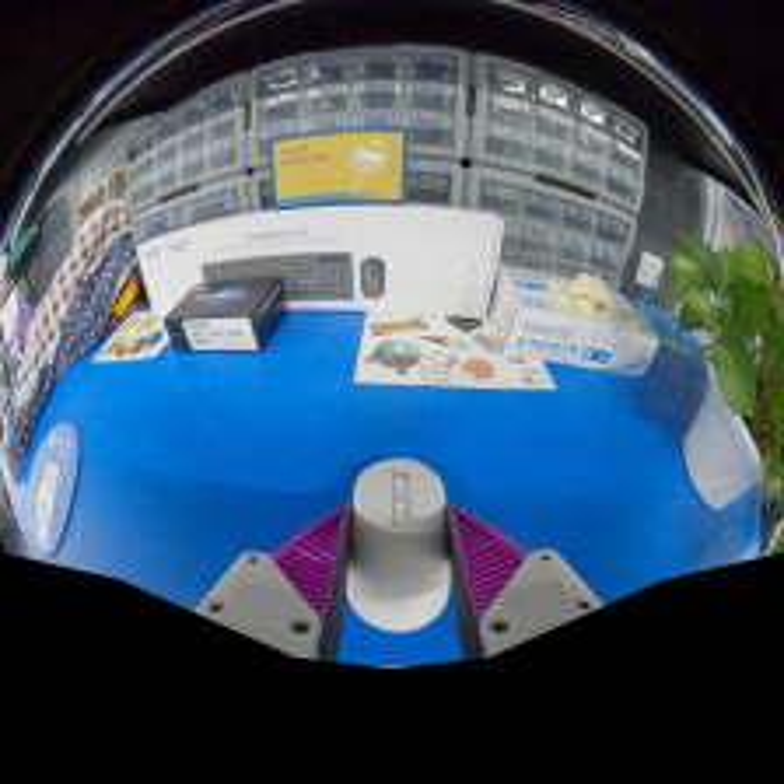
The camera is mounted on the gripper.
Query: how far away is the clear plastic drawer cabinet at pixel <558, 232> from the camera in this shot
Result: approximately 0.340 m
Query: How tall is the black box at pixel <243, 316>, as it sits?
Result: approximately 0.053 m
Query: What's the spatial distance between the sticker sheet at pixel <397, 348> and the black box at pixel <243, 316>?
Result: approximately 0.170 m
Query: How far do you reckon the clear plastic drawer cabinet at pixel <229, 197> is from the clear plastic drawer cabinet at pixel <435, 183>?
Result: approximately 0.288 m
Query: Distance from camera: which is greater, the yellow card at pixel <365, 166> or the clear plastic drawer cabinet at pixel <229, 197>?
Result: the clear plastic drawer cabinet
